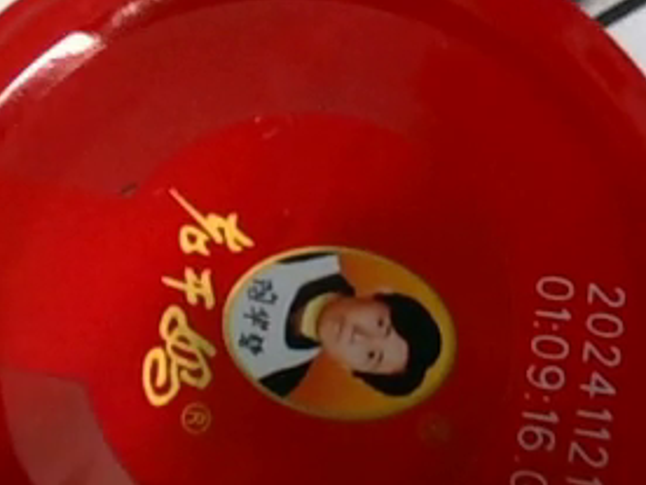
- In three-dimensional space, how far apart are pixel (x=253, y=268) and pixel (x=509, y=333)? Reply in plain English.
- The Euclidean distance from pixel (x=253, y=268) to pixel (x=509, y=333) measures 0.021 meters.
- How far back from the lens is pixel (x=539, y=162)? Reply in plain English.
- Pixel (x=539, y=162) lies at roughly 0.071 meters from the camera.
- distance pixel (x=455, y=146) and pixel (x=539, y=162)
Reply in plain English.
- The real-world distance between pixel (x=455, y=146) and pixel (x=539, y=162) is approximately 0.007 meters.
- Between pixel (x=492, y=352) and pixel (x=385, y=181), how far is it? Reply in plain English.
- From pixel (x=385, y=181) to pixel (x=492, y=352) it is 0.016 meters.
- For this image, is pixel (x=492, y=352) less than 0.03 meters away from the camera?
- No.
